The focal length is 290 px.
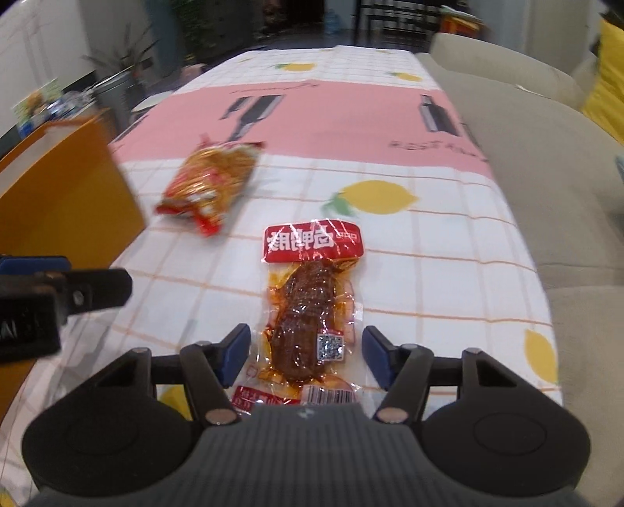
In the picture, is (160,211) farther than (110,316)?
Yes

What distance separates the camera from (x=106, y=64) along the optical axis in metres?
1.381

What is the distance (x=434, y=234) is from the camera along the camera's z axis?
0.212m

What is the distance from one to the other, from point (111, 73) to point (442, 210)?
2.415 metres

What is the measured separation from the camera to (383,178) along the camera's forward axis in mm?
261

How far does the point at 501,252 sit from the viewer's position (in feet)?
0.637

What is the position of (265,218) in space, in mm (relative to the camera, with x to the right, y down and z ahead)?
(-34, -36, 237)

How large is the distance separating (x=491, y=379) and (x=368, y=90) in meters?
0.490

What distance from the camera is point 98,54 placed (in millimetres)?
1269

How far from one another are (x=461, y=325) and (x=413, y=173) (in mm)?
162

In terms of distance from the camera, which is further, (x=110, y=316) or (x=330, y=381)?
(x=110, y=316)

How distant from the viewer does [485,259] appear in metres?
0.192

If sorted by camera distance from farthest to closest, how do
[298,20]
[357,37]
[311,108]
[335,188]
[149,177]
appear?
[298,20]
[357,37]
[311,108]
[149,177]
[335,188]

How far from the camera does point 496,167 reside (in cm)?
27.7

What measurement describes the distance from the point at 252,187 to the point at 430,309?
18.8cm

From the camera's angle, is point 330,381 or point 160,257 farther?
point 160,257

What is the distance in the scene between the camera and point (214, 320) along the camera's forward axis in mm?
181

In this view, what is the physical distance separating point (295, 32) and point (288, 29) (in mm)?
441

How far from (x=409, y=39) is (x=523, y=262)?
4.158 metres

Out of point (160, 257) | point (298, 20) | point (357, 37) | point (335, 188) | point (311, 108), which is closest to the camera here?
point (160, 257)

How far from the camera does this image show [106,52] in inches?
52.07

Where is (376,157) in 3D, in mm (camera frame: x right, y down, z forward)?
(73, -110, 285)

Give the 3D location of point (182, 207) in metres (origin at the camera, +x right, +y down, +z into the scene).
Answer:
(-0.096, -0.044, 0.212)
